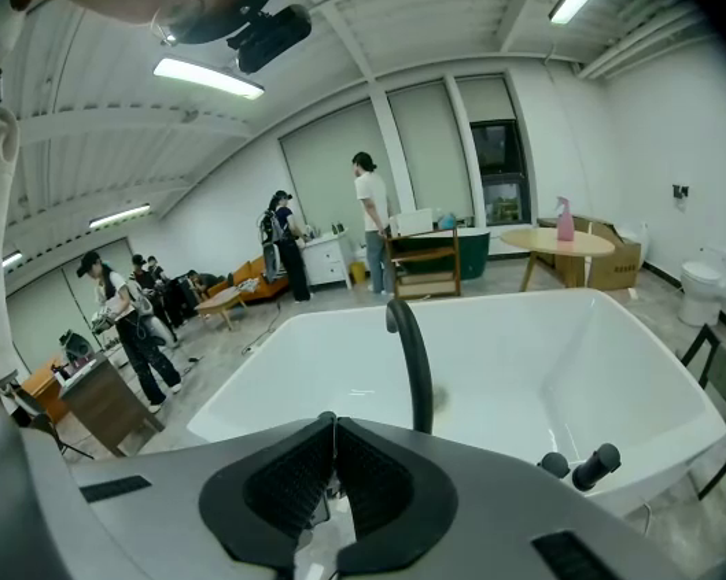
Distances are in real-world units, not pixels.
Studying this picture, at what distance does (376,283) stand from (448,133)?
2232 millimetres

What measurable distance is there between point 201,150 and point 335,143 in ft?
7.082

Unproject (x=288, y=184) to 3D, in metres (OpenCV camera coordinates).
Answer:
(-1.103, -1.660, 2.953)

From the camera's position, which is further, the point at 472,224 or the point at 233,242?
the point at 233,242

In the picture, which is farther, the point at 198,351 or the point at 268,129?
the point at 268,129

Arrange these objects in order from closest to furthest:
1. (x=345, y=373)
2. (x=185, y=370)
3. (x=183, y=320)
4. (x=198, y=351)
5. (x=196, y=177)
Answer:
(x=345, y=373) → (x=185, y=370) → (x=198, y=351) → (x=196, y=177) → (x=183, y=320)

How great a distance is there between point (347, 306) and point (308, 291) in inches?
31.61

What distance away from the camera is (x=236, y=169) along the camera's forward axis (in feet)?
9.744

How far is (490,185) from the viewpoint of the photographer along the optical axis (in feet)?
8.342

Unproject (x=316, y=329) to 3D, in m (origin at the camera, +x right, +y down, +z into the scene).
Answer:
(-0.233, 0.199, 1.007)

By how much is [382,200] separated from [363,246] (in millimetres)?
1239

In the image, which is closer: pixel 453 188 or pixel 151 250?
pixel 453 188

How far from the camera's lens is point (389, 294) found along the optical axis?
2388 mm

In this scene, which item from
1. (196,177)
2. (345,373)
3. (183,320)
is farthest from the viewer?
(183,320)

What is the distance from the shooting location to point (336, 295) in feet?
9.007

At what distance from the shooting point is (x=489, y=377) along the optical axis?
31.57 inches

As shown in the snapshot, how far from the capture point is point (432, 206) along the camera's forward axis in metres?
2.812

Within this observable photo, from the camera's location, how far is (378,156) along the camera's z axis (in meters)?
2.665

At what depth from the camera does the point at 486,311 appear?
2.603 feet

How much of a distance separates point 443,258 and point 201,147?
3863 mm

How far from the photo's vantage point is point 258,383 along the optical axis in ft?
2.293

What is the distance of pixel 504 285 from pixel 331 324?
6.420 feet

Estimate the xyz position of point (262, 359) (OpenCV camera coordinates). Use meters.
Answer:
(-0.412, 0.285, 0.763)
